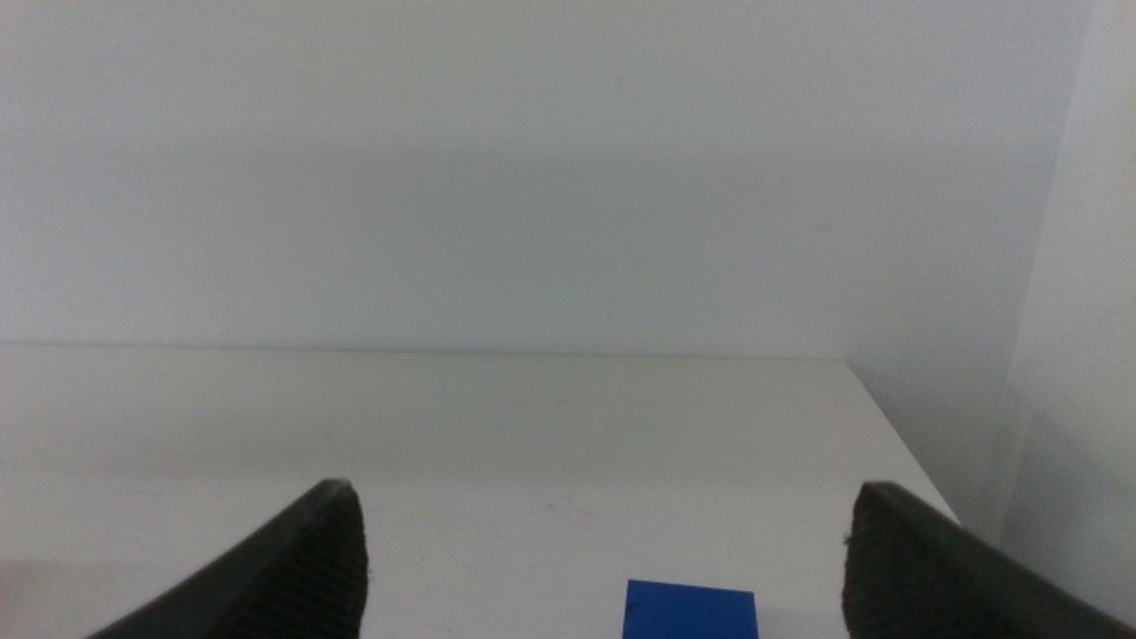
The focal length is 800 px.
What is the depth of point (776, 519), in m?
0.449
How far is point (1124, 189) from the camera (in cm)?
52.9
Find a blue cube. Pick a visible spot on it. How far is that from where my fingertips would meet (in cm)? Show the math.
Where the fingertips would meet: pixel (605, 540), depth ≈ 11.9 cm
Blue cube: pixel (693, 609), depth ≈ 32.7 cm
Forward = object depth − fingertip depth = 32.7 − 11.9 = 20.8 cm
Right of the fingertips ≈ 4.8 cm
Down from the fingertips ≈ 8.4 cm
Straight-line distance = √(forward² + right² + down²) = √(20.8² + 4.8² + 8.4²) = 22.9 cm
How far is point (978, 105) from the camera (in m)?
0.586
